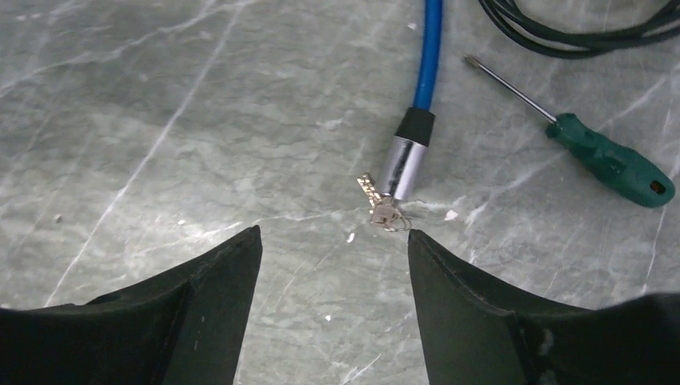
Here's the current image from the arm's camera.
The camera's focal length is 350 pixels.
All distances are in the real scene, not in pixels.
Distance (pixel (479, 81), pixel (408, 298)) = 166 millimetres.
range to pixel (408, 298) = 268 millimetres.
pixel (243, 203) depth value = 260 millimetres.
